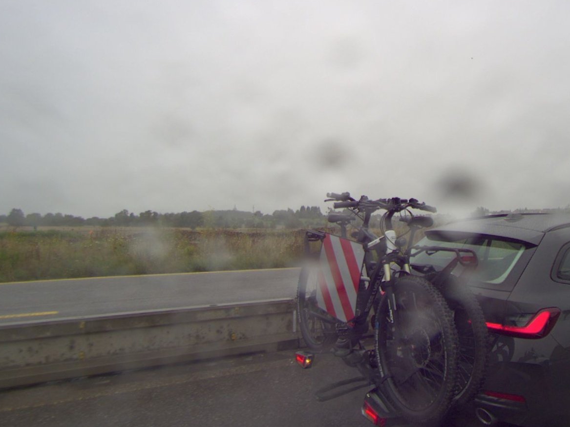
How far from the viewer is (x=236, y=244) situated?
2249mm

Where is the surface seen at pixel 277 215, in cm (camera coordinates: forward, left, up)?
(245, 3, -1)

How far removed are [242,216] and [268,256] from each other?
9.0 inches

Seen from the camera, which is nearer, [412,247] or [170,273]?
[412,247]

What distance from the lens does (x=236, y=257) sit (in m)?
2.39

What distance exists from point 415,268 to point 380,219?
735 mm

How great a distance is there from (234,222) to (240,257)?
312 mm

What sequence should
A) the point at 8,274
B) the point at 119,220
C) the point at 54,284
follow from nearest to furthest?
1. the point at 54,284
2. the point at 8,274
3. the point at 119,220

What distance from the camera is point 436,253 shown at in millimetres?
2549

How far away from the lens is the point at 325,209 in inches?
835

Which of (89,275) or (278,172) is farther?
(89,275)

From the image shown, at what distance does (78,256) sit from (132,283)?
14.7ft

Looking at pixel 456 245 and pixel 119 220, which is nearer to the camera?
pixel 456 245

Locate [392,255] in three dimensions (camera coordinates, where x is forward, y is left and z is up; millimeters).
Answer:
(2713, -621, -233)

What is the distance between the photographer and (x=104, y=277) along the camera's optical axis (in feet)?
33.3

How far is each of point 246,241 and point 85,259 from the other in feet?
35.0

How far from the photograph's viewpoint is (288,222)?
96.4 inches

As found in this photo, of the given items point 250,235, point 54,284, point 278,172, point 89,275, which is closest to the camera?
point 278,172

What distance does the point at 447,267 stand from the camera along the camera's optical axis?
8.37 feet

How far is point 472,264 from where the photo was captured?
3.28 metres

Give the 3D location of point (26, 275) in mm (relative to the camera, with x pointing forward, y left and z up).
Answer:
(11844, 5764, -1346)

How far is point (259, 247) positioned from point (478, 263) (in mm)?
1830

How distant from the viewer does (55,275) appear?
1127 cm
